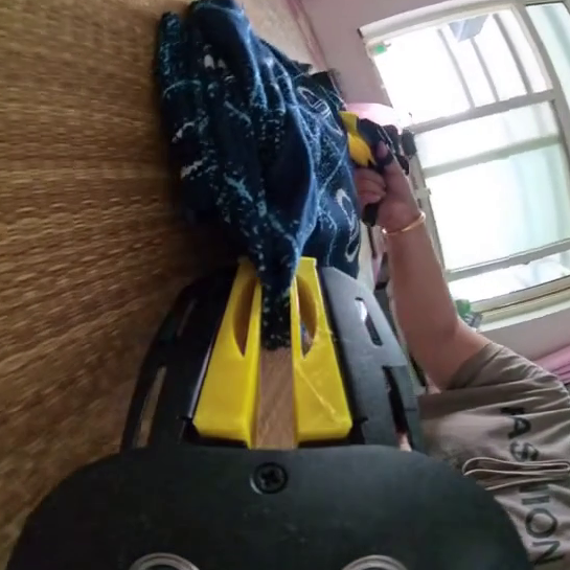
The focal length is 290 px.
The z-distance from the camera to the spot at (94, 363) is 4.8 in.
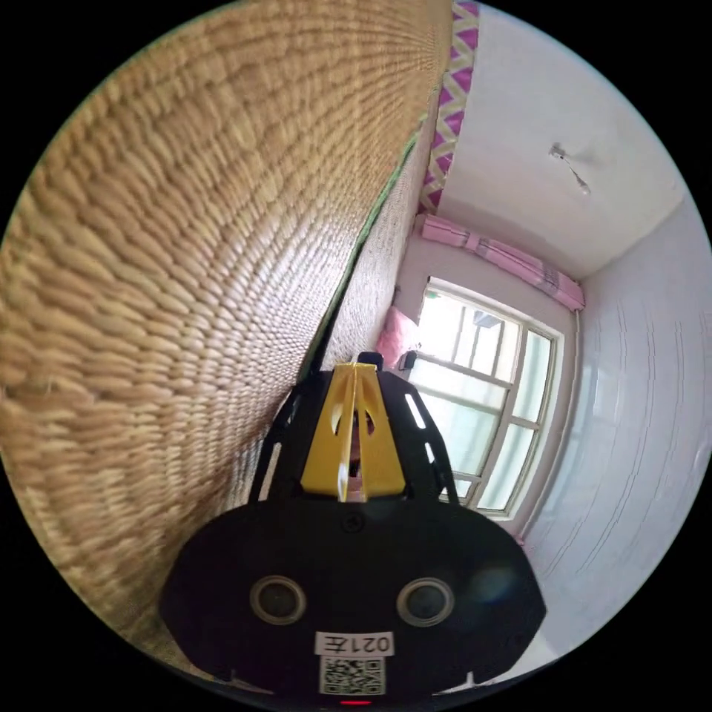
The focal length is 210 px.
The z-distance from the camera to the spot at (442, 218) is 72.0 in.
